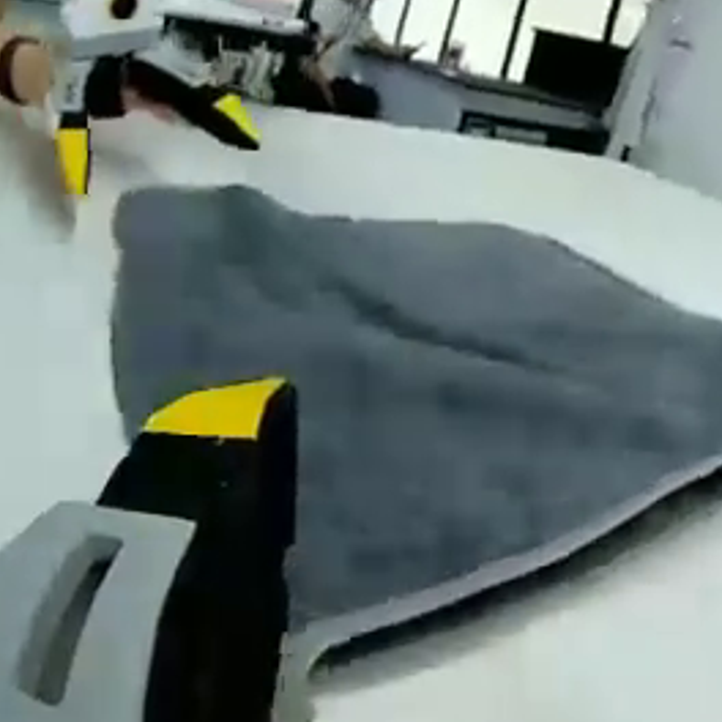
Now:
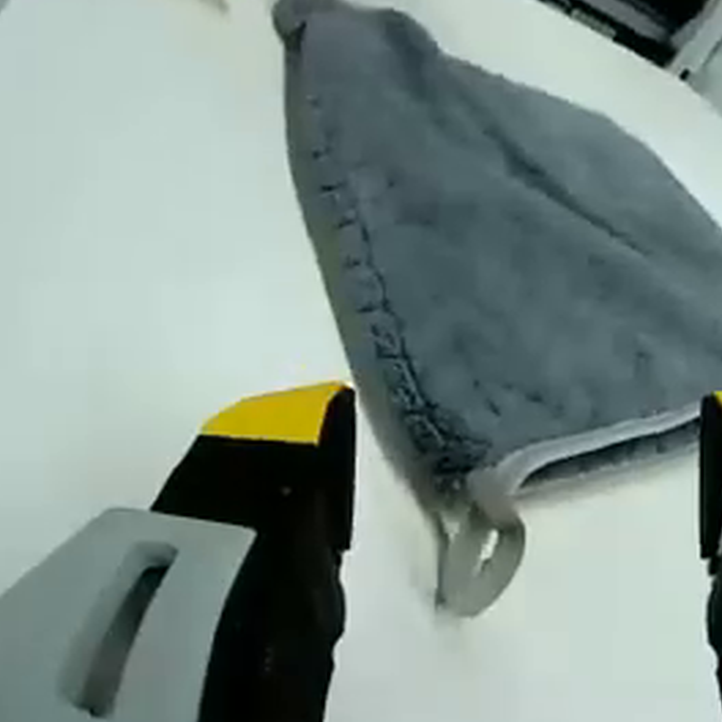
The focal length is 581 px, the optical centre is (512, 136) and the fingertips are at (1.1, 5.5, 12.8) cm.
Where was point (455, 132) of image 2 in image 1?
[284, 293]
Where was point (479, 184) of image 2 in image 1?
[318, 346]
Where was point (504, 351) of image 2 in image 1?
[348, 524]
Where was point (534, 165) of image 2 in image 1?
[384, 303]
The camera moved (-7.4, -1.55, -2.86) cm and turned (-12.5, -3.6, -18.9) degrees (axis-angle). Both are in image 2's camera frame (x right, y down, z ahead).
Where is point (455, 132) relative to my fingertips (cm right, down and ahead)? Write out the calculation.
Match in image 1: (284, 293)
Lens distortion: too large to triangulate
Depth by eye: about 31.0 cm
Right of the camera = (x - centre x) * depth / focal length = (455 - 512) * 31.0 / 581 = -3.0 cm
Down from the camera = (y - centre y) * depth / focal length = (132 - 136) * 31.0 / 581 = -0.2 cm
From the fingertips = (right, down, depth) - fingertips = (-3.0, -0.2, 31.0) - (1.1, 5.5, 12.8) = (-4.1, -5.7, 18.2) cm
Between the fingers? no
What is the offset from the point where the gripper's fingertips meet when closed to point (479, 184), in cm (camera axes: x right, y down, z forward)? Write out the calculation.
Match in image 1: (318, 346)
Lens distortion: too large to triangulate
Depth by eye: about 27.5 cm
Right of the camera = (x - centre x) * depth / focal length = (479 - 512) * 27.5 / 581 = -1.6 cm
Down from the camera = (y - centre y) * depth / focal length = (184 - 136) * 27.5 / 581 = 2.3 cm
From the fingertips = (right, down, depth) - fingertips = (-1.6, 2.3, 27.5) - (1.1, 5.5, 12.8) = (-2.7, -3.2, 14.7) cm
Between the fingers? no
